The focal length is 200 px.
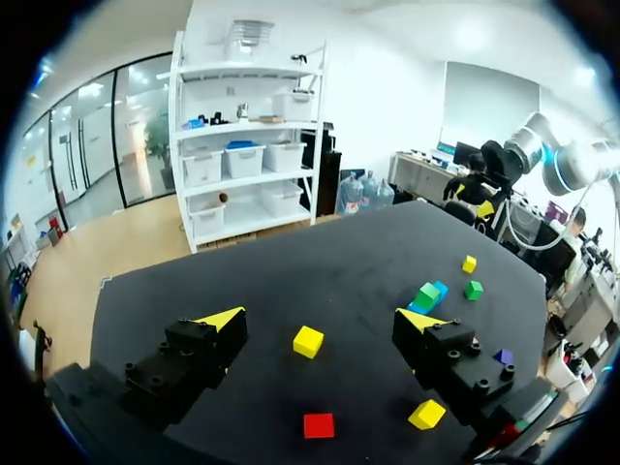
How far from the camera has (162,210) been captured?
204.1cm

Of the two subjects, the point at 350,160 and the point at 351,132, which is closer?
the point at 351,132

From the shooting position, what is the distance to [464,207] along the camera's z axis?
1.408m

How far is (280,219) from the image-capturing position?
172.4 cm

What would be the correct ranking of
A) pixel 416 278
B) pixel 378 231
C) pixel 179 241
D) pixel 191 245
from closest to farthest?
1. pixel 416 278
2. pixel 378 231
3. pixel 191 245
4. pixel 179 241

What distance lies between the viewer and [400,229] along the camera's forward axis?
0.586 metres

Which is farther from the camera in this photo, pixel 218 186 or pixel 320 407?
pixel 218 186

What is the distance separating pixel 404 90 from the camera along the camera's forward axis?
2.187 metres

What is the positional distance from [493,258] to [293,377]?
0.678 meters

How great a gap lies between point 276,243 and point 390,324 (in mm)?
301

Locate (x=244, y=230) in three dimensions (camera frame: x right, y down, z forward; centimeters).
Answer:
(-59.2, -5.3, 154.4)

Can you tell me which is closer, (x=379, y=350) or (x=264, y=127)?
(x=379, y=350)

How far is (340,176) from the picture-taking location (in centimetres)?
236.0

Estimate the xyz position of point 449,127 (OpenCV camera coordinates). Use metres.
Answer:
(2.051, -1.731, 2.405)

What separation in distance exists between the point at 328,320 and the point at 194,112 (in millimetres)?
1836

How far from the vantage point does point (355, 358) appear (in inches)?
9.66

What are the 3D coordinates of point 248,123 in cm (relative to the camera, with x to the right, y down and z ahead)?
(-49.4, -79.1, 120.7)

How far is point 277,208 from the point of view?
168.7cm

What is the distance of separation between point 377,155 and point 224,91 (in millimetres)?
2070

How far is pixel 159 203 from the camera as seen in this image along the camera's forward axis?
2.207 metres

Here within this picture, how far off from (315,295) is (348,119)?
233.0cm

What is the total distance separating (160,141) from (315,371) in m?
3.243

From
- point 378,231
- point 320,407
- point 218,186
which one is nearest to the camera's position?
point 320,407
